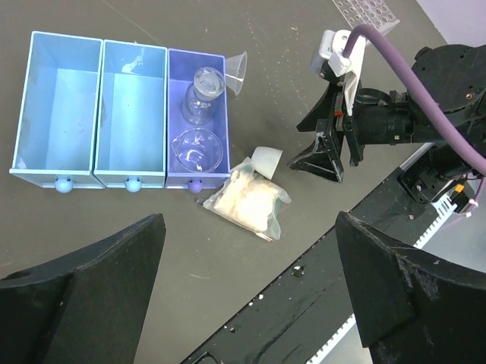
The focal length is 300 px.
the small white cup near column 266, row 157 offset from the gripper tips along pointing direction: 21.8 cm.
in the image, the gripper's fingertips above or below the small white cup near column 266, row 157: Below.
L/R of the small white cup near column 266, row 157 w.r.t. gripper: Right.
